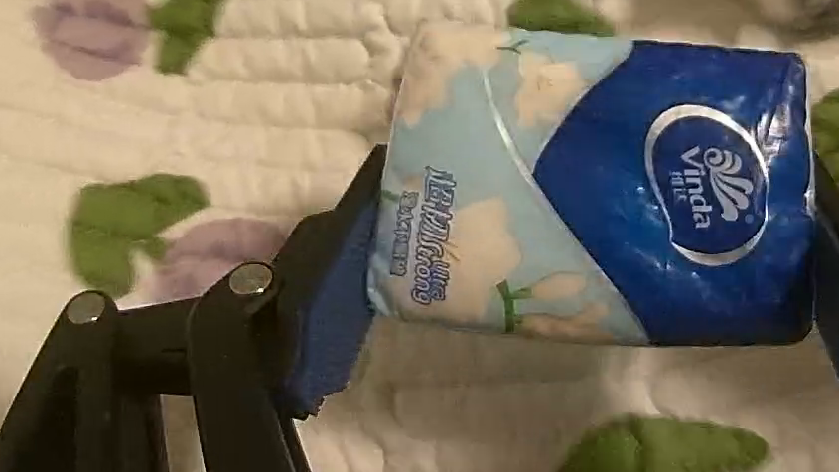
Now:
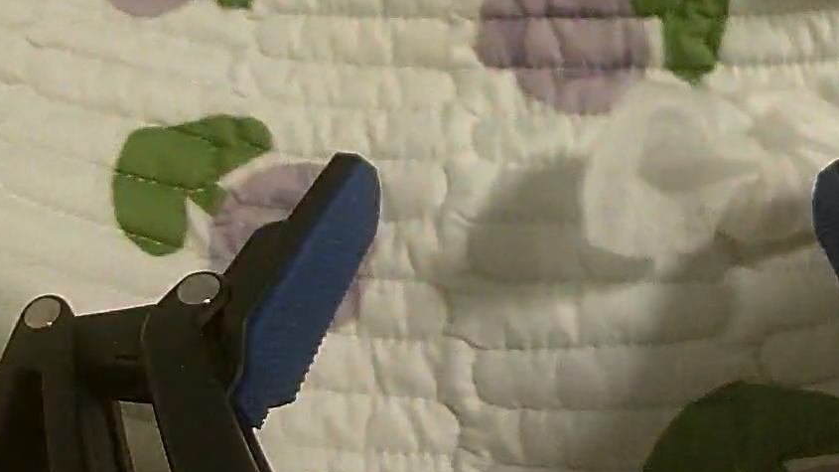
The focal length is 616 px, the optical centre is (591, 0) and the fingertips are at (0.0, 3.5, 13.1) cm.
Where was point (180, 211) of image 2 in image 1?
[126, 260]
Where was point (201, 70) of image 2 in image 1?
[142, 131]
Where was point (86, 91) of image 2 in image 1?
[40, 149]
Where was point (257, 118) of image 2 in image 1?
[194, 177]
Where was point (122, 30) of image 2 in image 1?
[70, 92]
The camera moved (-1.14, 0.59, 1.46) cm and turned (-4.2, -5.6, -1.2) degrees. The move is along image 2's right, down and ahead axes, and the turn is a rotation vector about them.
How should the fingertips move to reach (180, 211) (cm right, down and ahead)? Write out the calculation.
In image 1: (126, 260)
Lens distortion: too large to triangulate
Depth ~ 11.7 cm
Right of the camera ~ -9.9 cm
Down from the camera ~ 5.0 cm
From the fingertips = (right, down, depth) - fingertips = (-9.9, 5.0, 11.7) - (0.0, 3.5, 13.1) = (-9.9, 1.5, -1.4) cm
Would closing now pinch that exact spot? no
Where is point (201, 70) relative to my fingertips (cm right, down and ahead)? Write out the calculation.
In image 1: (142, 131)
Lens distortion: too large to triangulate
Depth ~ 13.9 cm
Right of the camera ~ -10.4 cm
Down from the camera ~ 1.8 cm
From the fingertips = (right, down, depth) - fingertips = (-10.4, 1.8, 13.9) - (0.0, 3.5, 13.1) = (-10.4, -1.7, 0.8) cm
Would closing now pinch that exact spot? no
